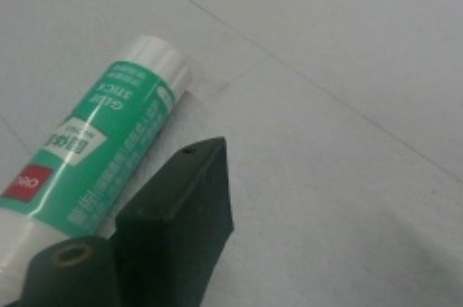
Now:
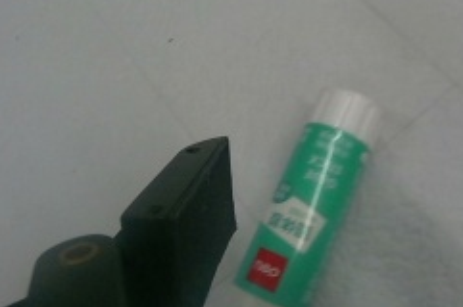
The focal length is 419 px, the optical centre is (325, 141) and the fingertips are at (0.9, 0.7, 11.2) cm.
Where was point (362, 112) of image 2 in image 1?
[159, 51]
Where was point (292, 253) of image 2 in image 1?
[59, 164]
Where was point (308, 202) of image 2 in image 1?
[86, 119]
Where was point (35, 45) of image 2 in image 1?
out of view
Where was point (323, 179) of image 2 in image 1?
[106, 100]
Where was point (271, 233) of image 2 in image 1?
[44, 151]
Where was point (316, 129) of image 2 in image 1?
[111, 66]
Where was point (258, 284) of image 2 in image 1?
[14, 199]
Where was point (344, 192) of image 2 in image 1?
[133, 117]
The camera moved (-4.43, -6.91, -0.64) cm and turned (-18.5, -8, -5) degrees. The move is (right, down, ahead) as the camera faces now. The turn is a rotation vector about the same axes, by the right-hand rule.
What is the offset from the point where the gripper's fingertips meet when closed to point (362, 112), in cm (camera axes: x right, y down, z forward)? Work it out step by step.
In image 1: (159, 51)
Lens distortion: small
With the camera's turn undone = (159, 51) rotated by (18.5, 8, 5) degrees = (222, -112)
Disparity in y = -112 - 112 = -224 px
Pixels from centre = -112 - 141 = -253 px
Depth = (focal length * move down - pixels from centre * move ahead) / disparity = (419 * (-6.91) - (-253) * (-0.64)) / (-224) = (-2895.29 - 161.92) / (-224) = -3057.21 / (-224) = 13.6 cm
Right of the camera = (x - centre x) * depth / focal length = (362 - 325) * 13.6 / 419 = 1.2 cm
Down from the camera = (y - centre y) * depth / focal length = (112 - 141) * 13.6 / 419 = -0.9 cm
Offset = (right, down, depth) - fingertips = (1.2, -0.9, 13.6) - (0.9, 0.7, 11.2) = (0.3, -1.6, 2.4) cm
Between the fingers? no
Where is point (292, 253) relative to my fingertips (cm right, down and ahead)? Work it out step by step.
In image 1: (59, 164)
Lens distortion: small
With the camera's turn undone = (59, 164) rotated by (18.5, 8, 5) degrees = (131, 9)
Disparity in y = 9 - 253 = -244 px
Pixels from centre = 9 - 141 = -132 px
Depth = (focal length * move down - pixels from centre * move ahead) / disparity = (419 * (-6.91) - (-132) * (-0.64)) / (-244) = (-2895.29 - 84.48) / (-244) = -2979.77 / (-244) = 12.2 cm
Right of the camera = (x - centre x) * depth / focal length = (292 - 325) * 12.2 / 419 = -1.0 cm
Down from the camera = (y - centre y) * depth / focal length = (253 - 141) * 12.2 / 419 = 3.3 cm
Offset = (right, down, depth) - fingertips = (-1.0, 3.3, 12.2) - (0.9, 0.7, 11.2) = (-1.9, 2.6, 1.0) cm
Between the fingers? no
